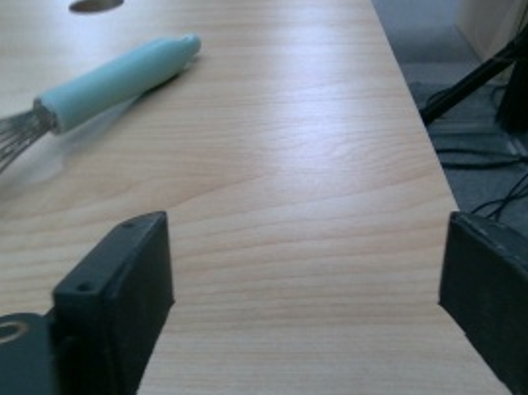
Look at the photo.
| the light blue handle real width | 2 cm |
